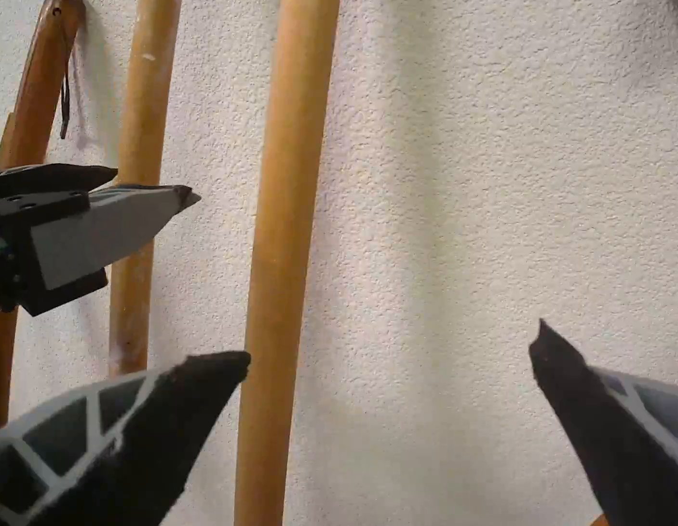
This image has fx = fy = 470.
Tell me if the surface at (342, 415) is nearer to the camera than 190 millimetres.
No
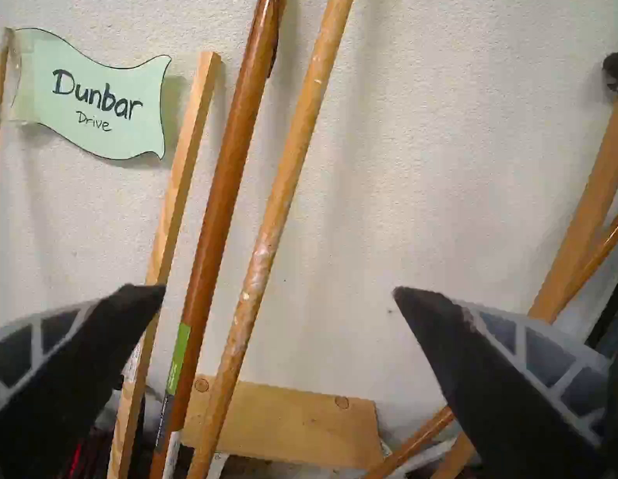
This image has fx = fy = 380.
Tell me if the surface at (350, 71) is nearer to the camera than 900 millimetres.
Yes
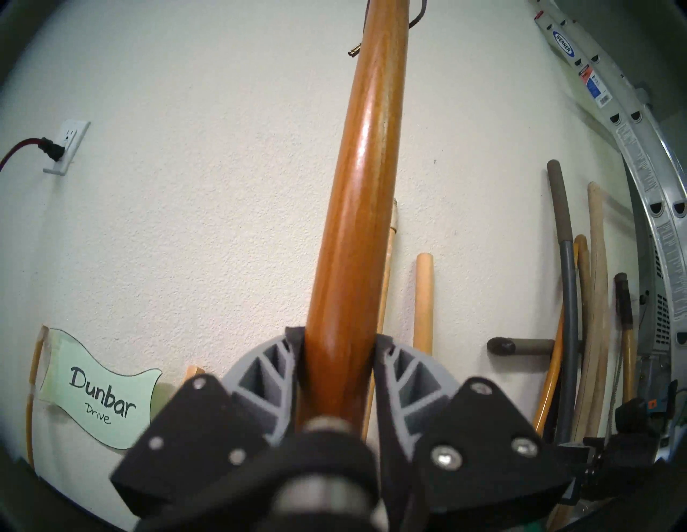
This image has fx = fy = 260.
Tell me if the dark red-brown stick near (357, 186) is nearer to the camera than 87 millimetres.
No
